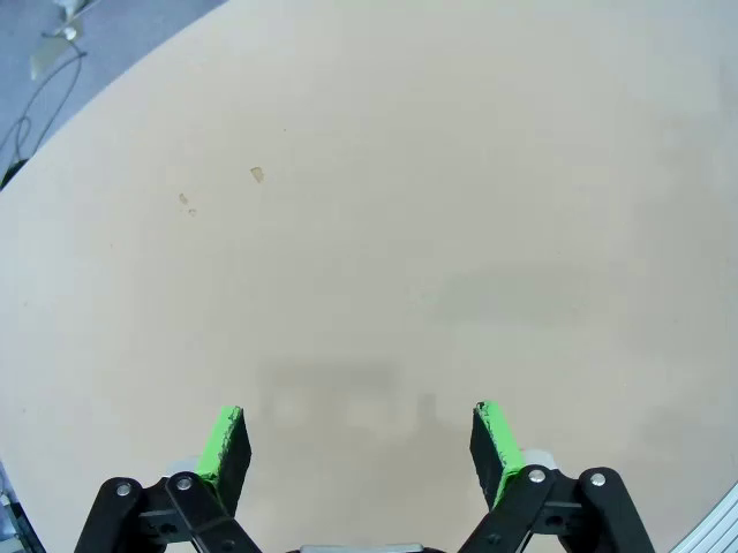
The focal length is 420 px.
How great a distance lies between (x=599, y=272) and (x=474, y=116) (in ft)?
0.444

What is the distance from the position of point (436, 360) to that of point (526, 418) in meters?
0.068

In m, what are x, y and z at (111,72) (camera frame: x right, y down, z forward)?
(-0.983, -0.842, 1.291)

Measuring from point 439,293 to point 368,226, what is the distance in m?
0.060

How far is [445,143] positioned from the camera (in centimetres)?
26.5

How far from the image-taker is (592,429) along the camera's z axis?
22.9cm

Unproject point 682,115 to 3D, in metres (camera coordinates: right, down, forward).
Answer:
(0.275, -0.145, 0.260)

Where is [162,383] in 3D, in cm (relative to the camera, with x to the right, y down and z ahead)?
(-13.1, 6.5, 25.1)

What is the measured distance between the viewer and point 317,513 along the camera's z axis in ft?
0.763

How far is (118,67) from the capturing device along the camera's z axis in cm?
129.1

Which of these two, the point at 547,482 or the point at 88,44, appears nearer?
the point at 547,482

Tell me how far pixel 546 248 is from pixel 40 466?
416mm

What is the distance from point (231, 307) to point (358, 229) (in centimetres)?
9.3

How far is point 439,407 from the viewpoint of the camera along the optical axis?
238 millimetres

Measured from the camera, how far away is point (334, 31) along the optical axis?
285 mm

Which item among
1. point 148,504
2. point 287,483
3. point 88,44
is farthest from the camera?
point 88,44

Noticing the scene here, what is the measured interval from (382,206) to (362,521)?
19.7 cm

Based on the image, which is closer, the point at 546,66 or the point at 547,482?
the point at 547,482

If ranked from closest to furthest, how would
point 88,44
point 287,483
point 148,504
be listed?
point 148,504, point 287,483, point 88,44

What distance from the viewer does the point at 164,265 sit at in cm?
26.3

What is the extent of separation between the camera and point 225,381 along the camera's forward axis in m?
0.248

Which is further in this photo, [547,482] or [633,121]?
[633,121]

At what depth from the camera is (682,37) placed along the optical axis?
272 mm
